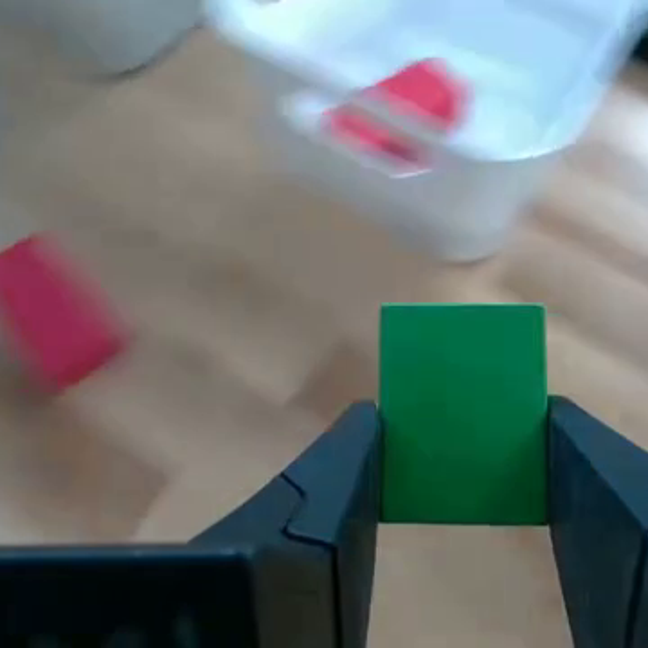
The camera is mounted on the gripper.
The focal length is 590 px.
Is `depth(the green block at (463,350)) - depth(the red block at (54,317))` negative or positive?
Negative.
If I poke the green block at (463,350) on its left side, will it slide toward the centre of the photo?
No.
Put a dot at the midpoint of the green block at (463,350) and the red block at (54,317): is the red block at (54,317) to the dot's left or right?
Left.
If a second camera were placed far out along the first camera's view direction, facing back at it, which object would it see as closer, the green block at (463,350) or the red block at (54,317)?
The red block.
